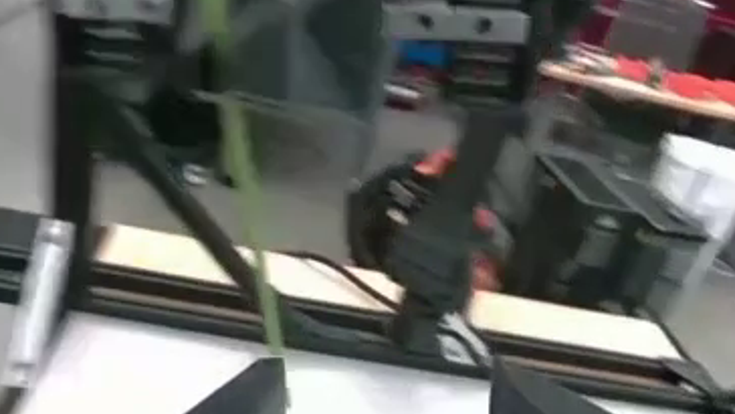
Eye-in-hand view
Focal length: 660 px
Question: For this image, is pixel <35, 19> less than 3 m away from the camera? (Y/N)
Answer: N

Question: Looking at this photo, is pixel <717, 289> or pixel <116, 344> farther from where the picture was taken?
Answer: pixel <717, 289>

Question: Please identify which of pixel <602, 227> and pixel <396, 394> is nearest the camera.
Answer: pixel <396, 394>

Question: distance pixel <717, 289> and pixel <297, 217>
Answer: 2.0 m

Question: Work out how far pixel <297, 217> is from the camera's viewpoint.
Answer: 2.7 m

